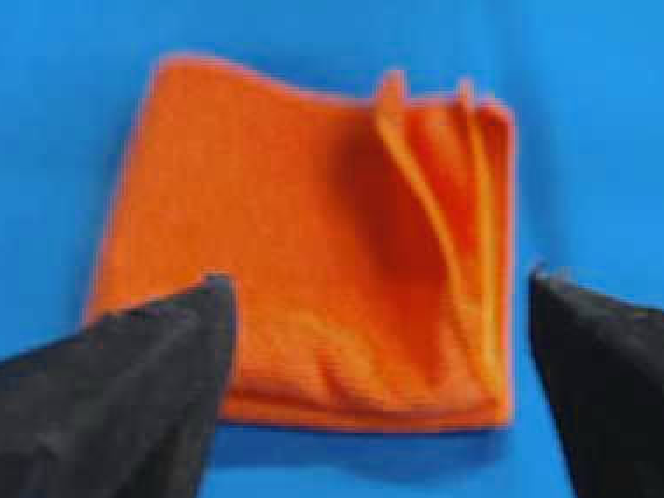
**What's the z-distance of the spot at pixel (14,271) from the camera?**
41.1 cm

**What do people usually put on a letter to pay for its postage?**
A stamp

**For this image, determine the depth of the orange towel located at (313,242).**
40.8 cm

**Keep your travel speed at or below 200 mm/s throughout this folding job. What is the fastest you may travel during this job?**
200 mm/s

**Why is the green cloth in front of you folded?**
The folded cloth is orange, not green, and the photo doesn't show why it was folded.

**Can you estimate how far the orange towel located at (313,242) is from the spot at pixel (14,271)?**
11.1 cm

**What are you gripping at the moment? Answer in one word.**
Nothing

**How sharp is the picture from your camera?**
Quite blurry and soft

